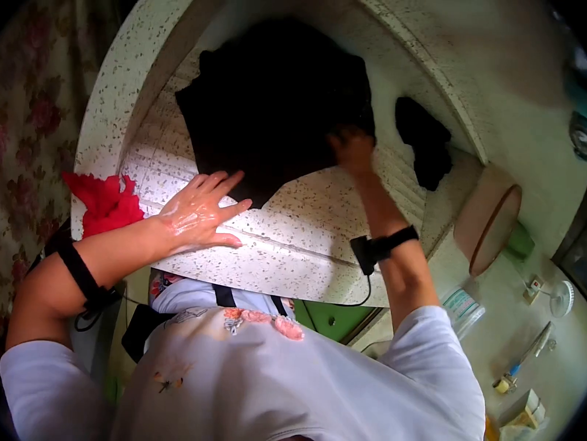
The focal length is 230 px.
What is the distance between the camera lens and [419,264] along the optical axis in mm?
287

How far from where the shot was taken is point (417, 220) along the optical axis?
63.7cm

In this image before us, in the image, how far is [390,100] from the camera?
20.48 inches

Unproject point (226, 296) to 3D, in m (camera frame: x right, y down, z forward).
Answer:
(-0.123, 0.139, 0.384)

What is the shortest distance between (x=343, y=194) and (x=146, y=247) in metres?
0.390

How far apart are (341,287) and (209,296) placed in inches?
11.39

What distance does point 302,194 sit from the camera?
1.412ft

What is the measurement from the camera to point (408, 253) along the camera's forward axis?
30.0cm

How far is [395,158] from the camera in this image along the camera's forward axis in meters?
0.578

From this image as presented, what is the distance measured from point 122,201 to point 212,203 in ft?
0.433

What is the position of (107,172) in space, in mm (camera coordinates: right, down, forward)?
(-255, -68, 227)

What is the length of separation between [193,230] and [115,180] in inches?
5.42

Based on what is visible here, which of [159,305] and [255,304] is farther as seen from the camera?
[255,304]

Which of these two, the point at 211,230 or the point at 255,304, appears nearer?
the point at 211,230

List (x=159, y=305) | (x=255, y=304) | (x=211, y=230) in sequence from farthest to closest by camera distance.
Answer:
(x=255, y=304) > (x=159, y=305) > (x=211, y=230)

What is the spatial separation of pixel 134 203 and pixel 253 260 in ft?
0.711

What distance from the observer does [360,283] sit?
51.2 centimetres

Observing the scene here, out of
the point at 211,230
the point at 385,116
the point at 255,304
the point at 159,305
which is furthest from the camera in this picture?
the point at 385,116

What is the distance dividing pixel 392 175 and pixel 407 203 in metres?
0.108

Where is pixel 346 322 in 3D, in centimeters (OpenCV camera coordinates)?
(21.9, 41.2, 82.9)

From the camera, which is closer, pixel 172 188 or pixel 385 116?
pixel 172 188

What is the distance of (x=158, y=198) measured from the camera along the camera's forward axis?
300mm

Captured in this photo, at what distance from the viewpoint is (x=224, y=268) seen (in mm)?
370
